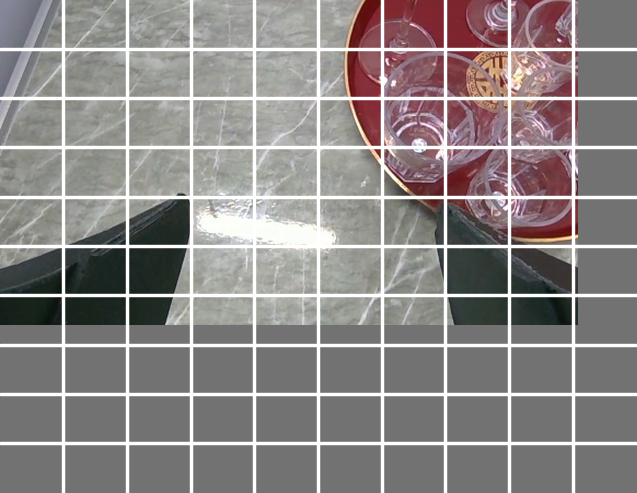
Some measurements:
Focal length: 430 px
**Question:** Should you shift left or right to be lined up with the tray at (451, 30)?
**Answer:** Right.

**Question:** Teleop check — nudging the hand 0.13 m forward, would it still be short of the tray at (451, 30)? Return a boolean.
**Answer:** True

